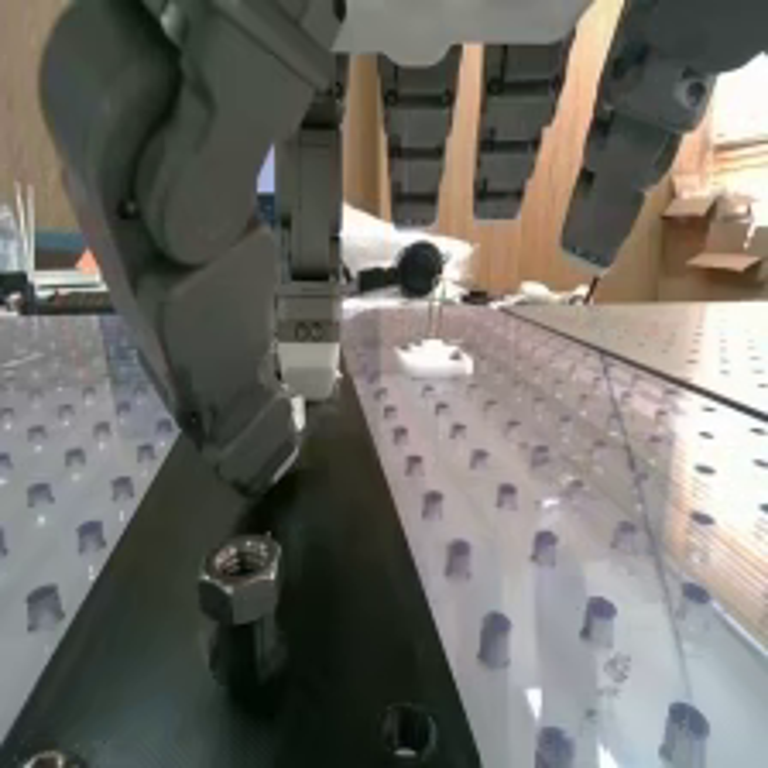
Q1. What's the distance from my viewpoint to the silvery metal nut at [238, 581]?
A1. The depth is 0.076 meters.

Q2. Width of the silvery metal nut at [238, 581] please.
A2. I'd put it at 0.013 meters.

